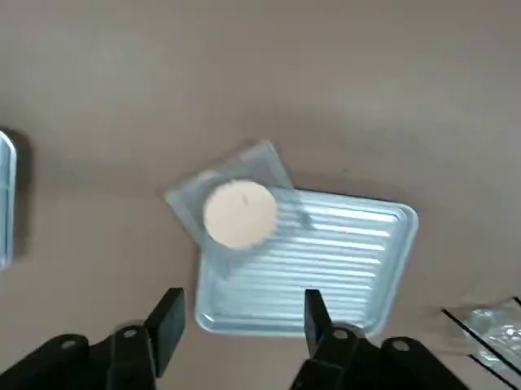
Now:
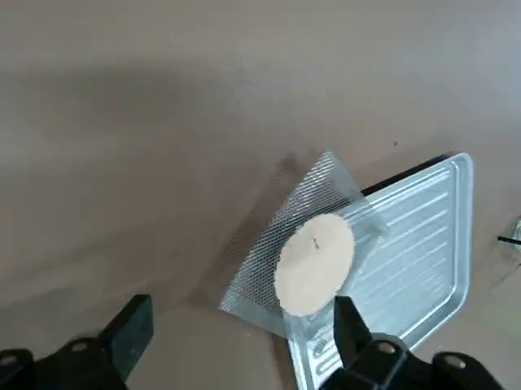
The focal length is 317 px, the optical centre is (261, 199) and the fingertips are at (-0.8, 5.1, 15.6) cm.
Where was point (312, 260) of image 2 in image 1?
[238, 209]
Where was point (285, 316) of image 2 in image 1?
[204, 233]
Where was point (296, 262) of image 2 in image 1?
[226, 203]
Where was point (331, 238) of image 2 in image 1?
[258, 204]
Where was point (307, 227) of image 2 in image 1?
[240, 184]
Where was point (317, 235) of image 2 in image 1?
[248, 195]
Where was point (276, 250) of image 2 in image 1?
[213, 186]
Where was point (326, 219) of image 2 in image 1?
[258, 188]
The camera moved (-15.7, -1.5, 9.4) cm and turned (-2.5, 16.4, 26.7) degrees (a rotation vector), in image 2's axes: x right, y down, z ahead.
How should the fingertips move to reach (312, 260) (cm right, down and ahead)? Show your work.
Match in image 1: (238, 209)
Lens distortion: small
Corrected for the turn = (238, 209) rotated by (2.5, -16.4, -26.7) degrees = (150, 227)
Shift in x = 150 − 312 = -162 px
Pixels from centre = 150 − 261 = -111 px
Depth = (focal length × move right − pixels from centre × move ahead) / shift = (317 × (-15.7) − (-111) × 9.4) / (-162) = (-4976.9 − (-1043.4)) / (-162) = -3933.5 / (-162) = 24.3 cm
Right of the camera = (x − centre x) × depth / focal length = (312 − 261) × 24.3 / 317 = 3.9 cm
Down from the camera = (y − centre y) × depth / focal length = (260 − 199) × 24.3 / 317 = 4.7 cm
From the fingertips = (right, down, depth) − fingertips = (3.9, 4.7, 24.3) − (-0.8, 5.1, 15.6) = (4.7, -0.4, 8.7) cm
Between the fingers? no
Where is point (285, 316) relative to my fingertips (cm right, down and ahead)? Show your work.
Match in image 1: (204, 233)
Lens distortion: small
Corrected for the turn = (204, 233) rotated by (2.5, -16.4, -26.7) degrees = (128, 268)
Shift in x = 128 − 285 = -157 px
Pixels from centre = 128 − 261 = -133 px
Depth = (focal length × move right − pixels from centre × move ahead) / shift = (317 × (-15.7) − (-133) × 9.4) / (-157) = (-4976.9 − (-1250.2)) / (-157) = -3726.7 / (-157) = 23.7 cm
Right of the camera = (x − centre x) × depth / focal length = (285 − 261) × 23.7 / 317 = 1.8 cm
Down from the camera = (y − centre y) × depth / focal length = (316 − 199) × 23.7 / 317 = 8.7 cm
From the fingertips = (right, down, depth) − fingertips = (1.8, 8.7, 23.7) − (-0.8, 5.1, 15.6) = (2.6, 3.6, 8.1) cm
Between the fingers? no
